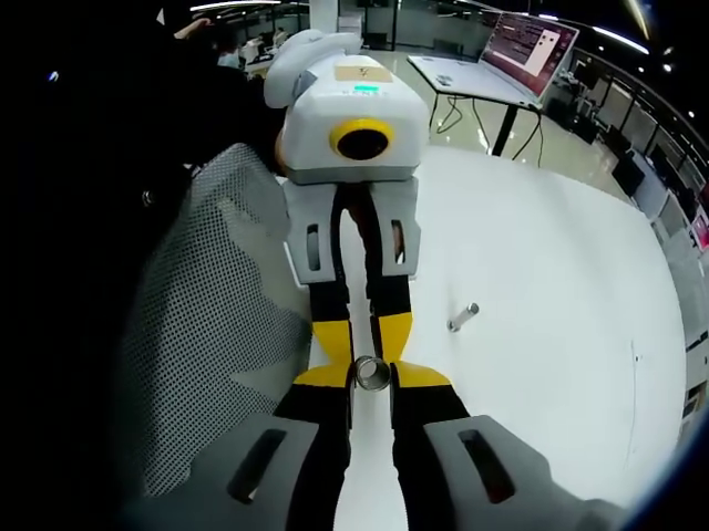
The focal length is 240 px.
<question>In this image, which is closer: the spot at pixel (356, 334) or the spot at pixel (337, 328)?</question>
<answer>the spot at pixel (337, 328)</answer>
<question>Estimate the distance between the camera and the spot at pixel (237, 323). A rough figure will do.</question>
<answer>~19cm</answer>
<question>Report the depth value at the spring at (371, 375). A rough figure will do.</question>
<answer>~11cm</answer>
